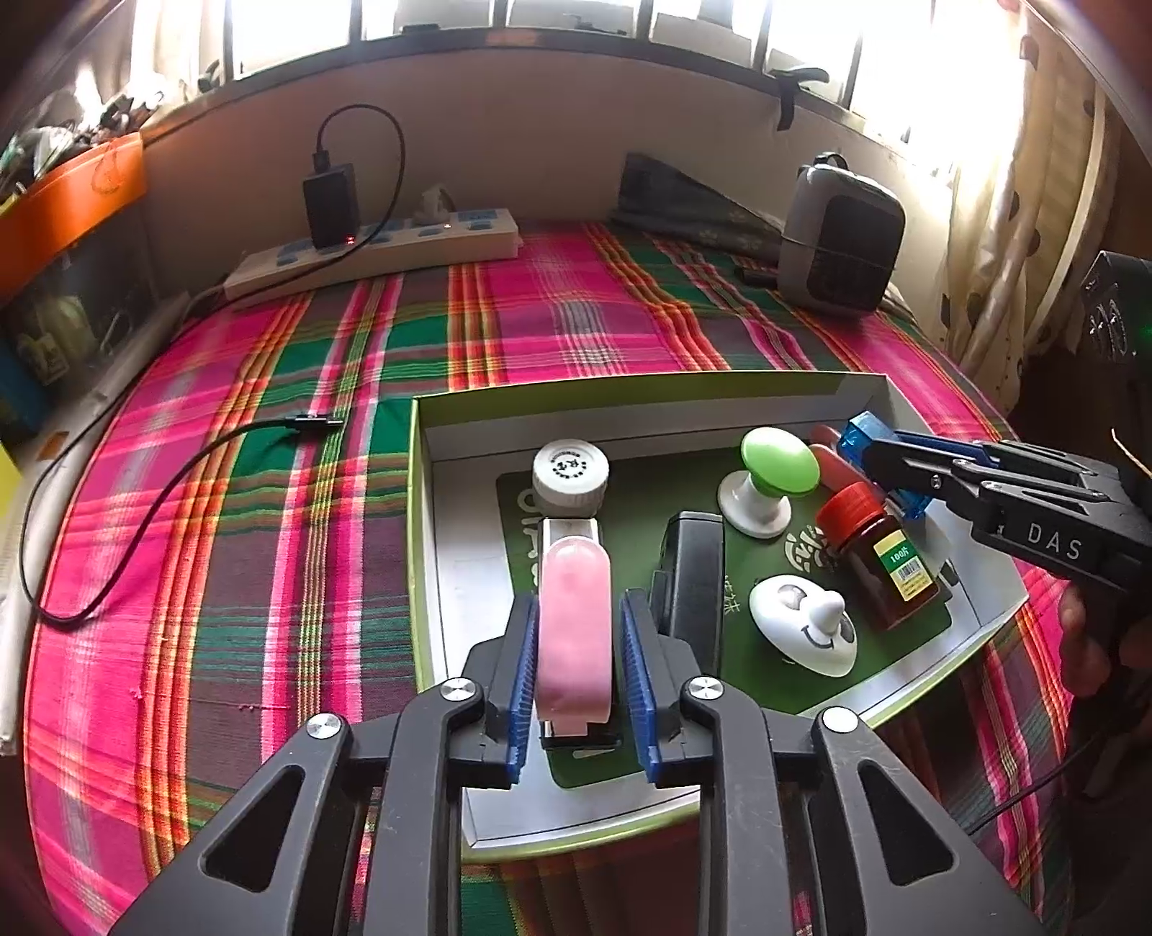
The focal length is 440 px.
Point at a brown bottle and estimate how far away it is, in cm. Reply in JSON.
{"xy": [870, 544], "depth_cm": 13.7}
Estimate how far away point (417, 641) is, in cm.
9.6
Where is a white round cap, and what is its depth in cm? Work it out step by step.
Location: (569, 469)
Opposite edges: (533, 478), (608, 478)
Size in pixels = 608 - 533 = 75 px
True size ≈ 2.6 cm
Depth = focal length × true size / size in pixels = 440 × 2.6 / 75 = 15.3 cm
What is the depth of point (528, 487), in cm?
17.3
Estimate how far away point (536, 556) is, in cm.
15.4
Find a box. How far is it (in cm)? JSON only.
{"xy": [669, 433], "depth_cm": 19.0}
